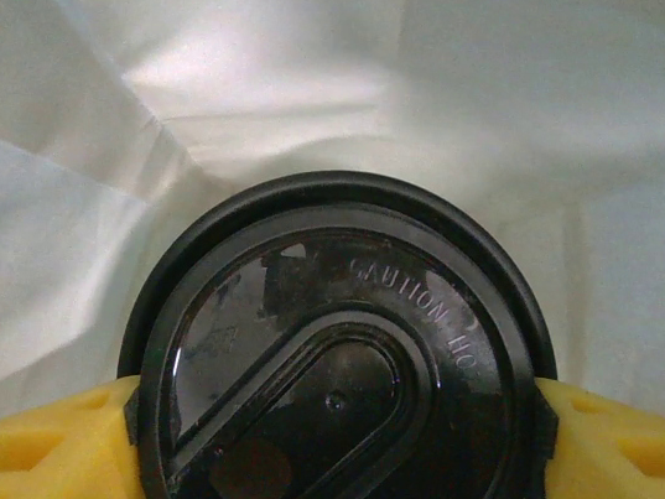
[INFO] the takeout coffee near (337, 357) distance from viewpoint: 89 millimetres
[INFO] range to point (120, 381): 87 millimetres
[INFO] point (504, 467) camera range: 88 millimetres
[INFO] Euclidean point (504, 467)–the takeout coffee near (337, 357): 36 millimetres
[INFO] depth to point (274, 317): 88 millimetres
[INFO] sensor-to-point (587, 407) distance: 79 millimetres
